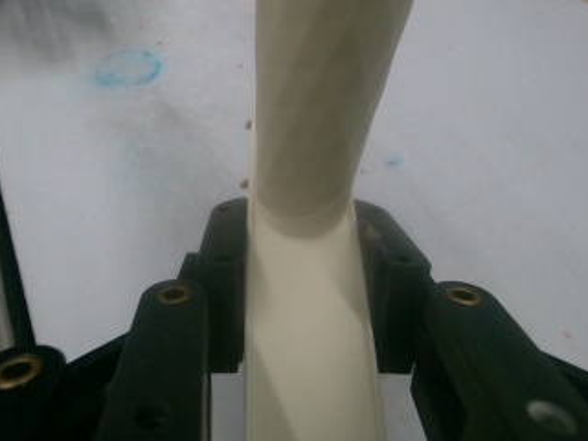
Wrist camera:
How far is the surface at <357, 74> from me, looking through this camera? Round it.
7 cm
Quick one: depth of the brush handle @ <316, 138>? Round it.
8 cm
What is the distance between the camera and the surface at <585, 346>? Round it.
21 cm
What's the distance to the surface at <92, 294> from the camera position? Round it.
20 cm
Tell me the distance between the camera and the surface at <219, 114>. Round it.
28 cm
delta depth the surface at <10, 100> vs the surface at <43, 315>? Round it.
8 cm
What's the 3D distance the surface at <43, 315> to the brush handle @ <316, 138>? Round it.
19 cm
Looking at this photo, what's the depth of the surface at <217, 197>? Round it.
24 cm
